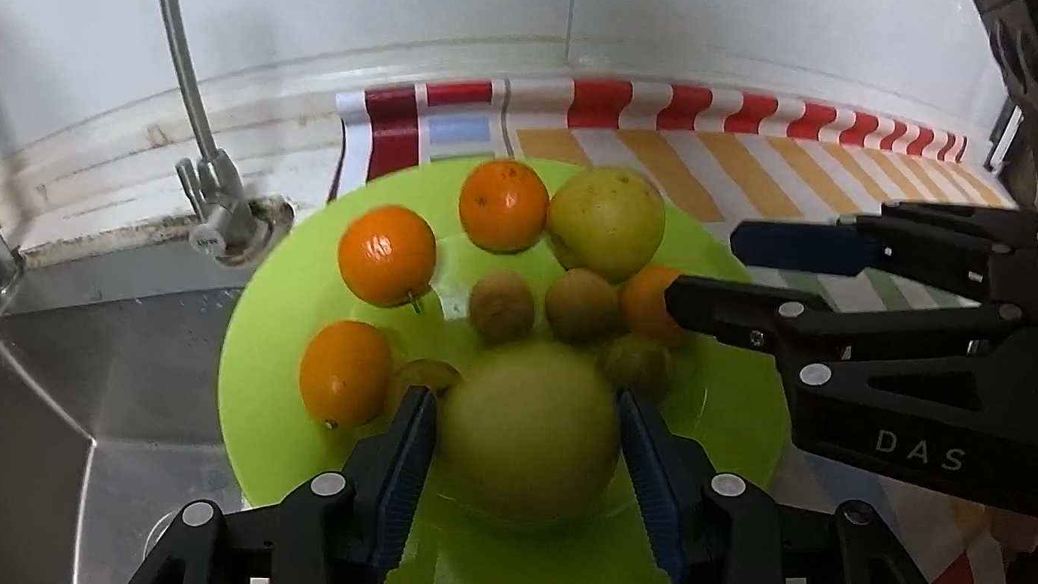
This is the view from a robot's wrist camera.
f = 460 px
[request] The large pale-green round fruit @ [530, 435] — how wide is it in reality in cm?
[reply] 4.2 cm
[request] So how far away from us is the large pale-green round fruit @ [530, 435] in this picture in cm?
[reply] 9.5 cm
